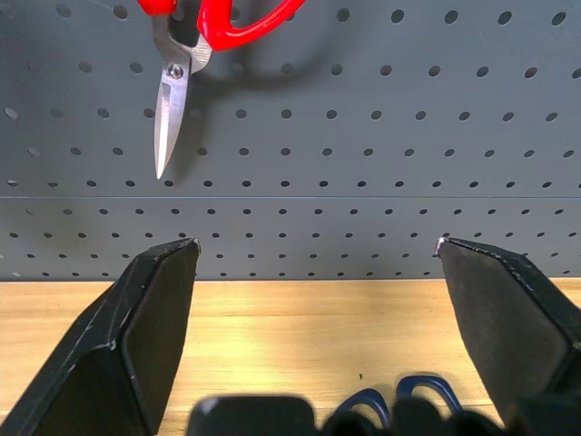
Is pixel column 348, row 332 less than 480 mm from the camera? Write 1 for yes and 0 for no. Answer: 1
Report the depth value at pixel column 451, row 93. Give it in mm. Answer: 194
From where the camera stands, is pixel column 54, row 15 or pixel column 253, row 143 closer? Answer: pixel column 54, row 15
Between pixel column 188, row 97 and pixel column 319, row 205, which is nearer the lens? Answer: pixel column 188, row 97
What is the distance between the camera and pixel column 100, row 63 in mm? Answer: 174
